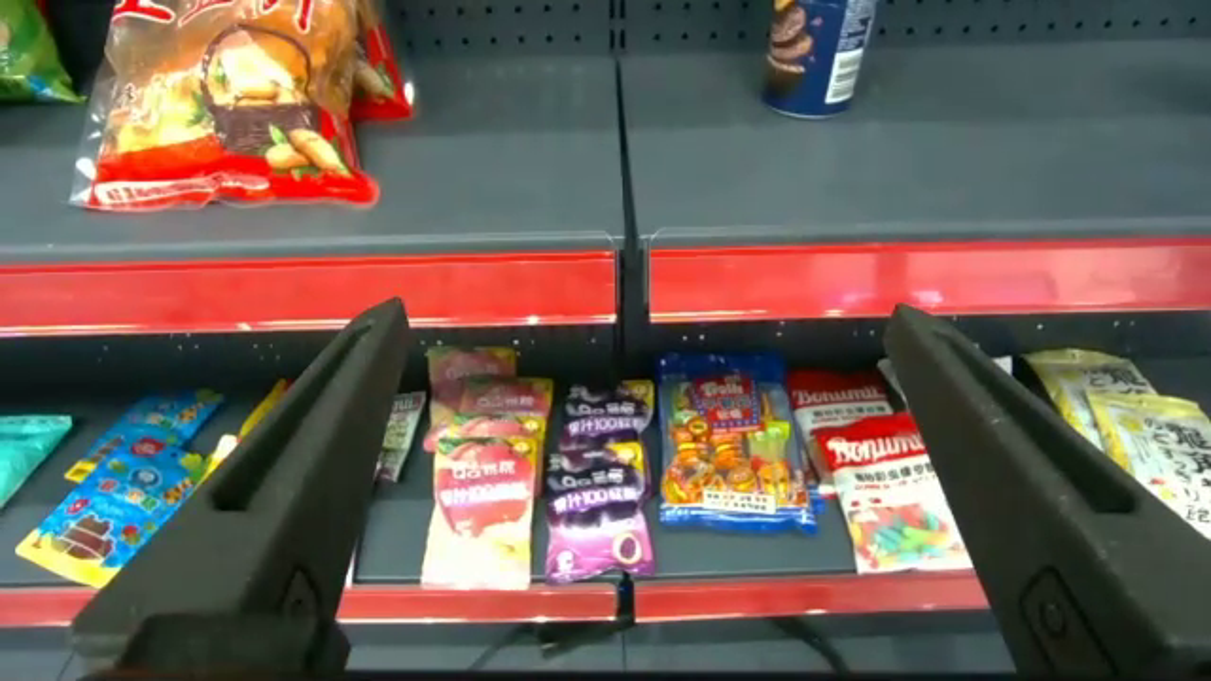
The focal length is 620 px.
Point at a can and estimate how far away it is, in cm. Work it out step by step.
Position in the image: (801, 46)
Endpoints: (768, 49), (860, 62)
Apparent span = sqrt((860 - 768)^2 + (62 - 49)^2) = 93 px
True span ≈ 6.1 cm
Distance = focal length * true span / apparent span = 620 * 6.1 / 93 = 40.7 cm
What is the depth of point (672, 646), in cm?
91.9
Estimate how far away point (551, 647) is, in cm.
88.8
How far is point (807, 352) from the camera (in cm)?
77.2
